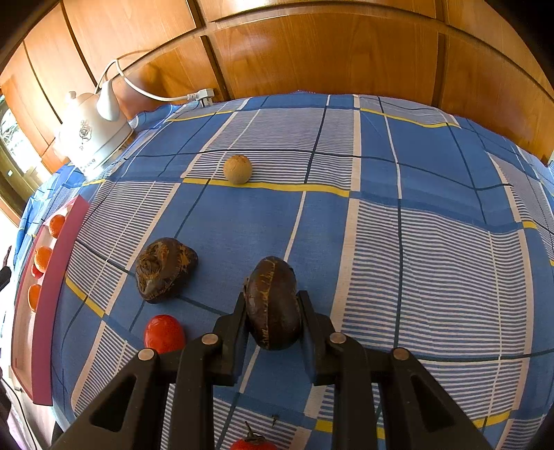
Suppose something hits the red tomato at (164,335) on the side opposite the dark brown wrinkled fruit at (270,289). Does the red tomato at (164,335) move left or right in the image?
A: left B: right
B
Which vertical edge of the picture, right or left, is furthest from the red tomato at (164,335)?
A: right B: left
A
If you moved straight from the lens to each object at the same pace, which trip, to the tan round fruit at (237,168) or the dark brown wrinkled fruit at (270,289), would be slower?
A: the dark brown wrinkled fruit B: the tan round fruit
B
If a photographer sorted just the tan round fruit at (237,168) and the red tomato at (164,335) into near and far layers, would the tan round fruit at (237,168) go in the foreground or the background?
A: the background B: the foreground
A
